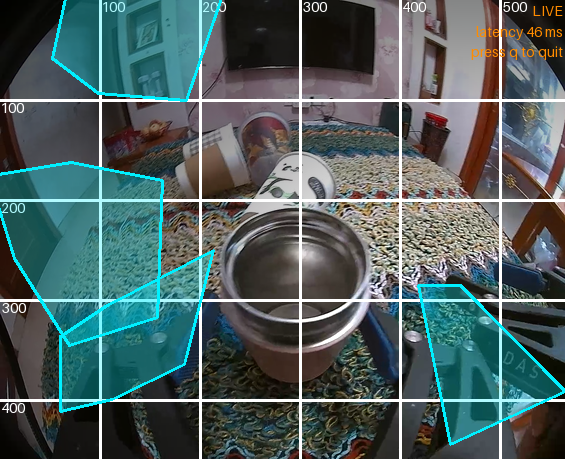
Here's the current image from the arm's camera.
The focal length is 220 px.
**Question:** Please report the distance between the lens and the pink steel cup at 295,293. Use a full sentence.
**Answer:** The camera is separated from the pink steel cup at 295,293 by 115 mm.

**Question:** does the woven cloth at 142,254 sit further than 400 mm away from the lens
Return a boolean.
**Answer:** false

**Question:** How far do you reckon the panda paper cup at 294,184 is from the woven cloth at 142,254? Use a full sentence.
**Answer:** Measured in 3D, the distance from the panda paper cup at 294,184 to the woven cloth at 142,254 is 182 mm.

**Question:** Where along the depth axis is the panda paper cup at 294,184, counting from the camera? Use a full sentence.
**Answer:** The panda paper cup at 294,184 appears at a camera distance of 183 mm.

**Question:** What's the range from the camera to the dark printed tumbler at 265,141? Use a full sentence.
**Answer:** Judging by eye, the dark printed tumbler at 265,141 is 259 mm from the camera.

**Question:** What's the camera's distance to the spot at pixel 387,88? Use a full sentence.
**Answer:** The depth of the spot at pixel 387,88 is 1324 mm.

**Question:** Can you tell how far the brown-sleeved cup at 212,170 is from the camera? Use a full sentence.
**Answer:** The distance from the camera to the brown-sleeved cup at 212,170 is 239 mm.

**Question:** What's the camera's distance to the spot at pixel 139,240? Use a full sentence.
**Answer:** The spot at pixel 139,240 sits 225 mm from the camera.

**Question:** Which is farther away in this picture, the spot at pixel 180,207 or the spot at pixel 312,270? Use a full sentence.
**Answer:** Between the spot at pixel 180,207 and the spot at pixel 312,270, the more distant from the lens is the spot at pixel 180,207.

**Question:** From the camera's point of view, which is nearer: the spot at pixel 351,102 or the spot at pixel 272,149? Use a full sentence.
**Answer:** Between the spot at pixel 272,149 and the spot at pixel 351,102, the nearer to the camera turns out to be the spot at pixel 272,149.

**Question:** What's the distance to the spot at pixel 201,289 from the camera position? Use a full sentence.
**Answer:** The camera is separated from the spot at pixel 201,289 by 179 mm.

